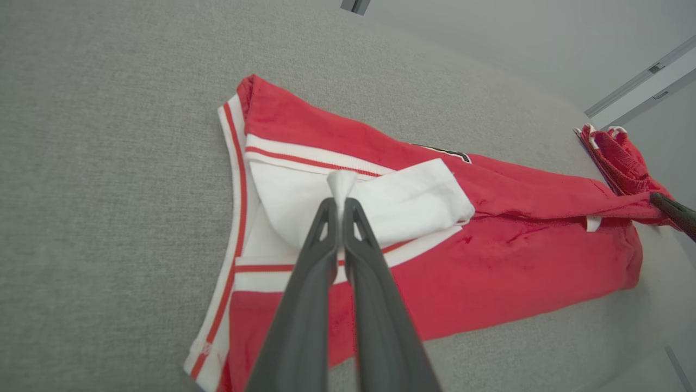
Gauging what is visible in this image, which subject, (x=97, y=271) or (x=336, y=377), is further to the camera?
(x=336, y=377)

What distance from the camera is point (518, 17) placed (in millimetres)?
692

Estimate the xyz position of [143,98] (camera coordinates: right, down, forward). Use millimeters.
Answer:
(-136, -61, 175)

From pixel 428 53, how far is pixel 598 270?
33.1cm

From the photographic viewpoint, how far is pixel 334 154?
18.8 cm

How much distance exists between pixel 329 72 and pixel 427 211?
17.0 centimetres

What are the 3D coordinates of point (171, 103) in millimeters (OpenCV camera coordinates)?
(-120, -58, 180)

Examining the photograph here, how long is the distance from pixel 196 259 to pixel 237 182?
0.166ft

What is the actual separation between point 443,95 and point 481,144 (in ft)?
0.248

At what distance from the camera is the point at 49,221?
0.409 feet

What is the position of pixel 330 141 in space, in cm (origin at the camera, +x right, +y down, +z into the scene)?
(-1.2, -3.4, 19.1)

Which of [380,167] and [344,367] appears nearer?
[344,367]

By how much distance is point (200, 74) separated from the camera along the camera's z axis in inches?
7.95

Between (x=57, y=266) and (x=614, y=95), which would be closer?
(x=57, y=266)

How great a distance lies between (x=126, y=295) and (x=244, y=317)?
5.7 centimetres

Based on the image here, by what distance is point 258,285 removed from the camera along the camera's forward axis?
139 mm

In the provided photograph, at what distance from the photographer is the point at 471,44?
75.2cm

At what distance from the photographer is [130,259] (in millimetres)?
131

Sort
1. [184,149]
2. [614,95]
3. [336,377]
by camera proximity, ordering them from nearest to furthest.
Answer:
[336,377] → [184,149] → [614,95]

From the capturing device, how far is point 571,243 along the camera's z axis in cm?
26.2

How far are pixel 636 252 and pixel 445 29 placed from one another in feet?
2.148

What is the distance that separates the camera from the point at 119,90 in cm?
17.2

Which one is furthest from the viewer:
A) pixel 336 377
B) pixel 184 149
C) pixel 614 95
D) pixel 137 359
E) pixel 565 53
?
pixel 614 95
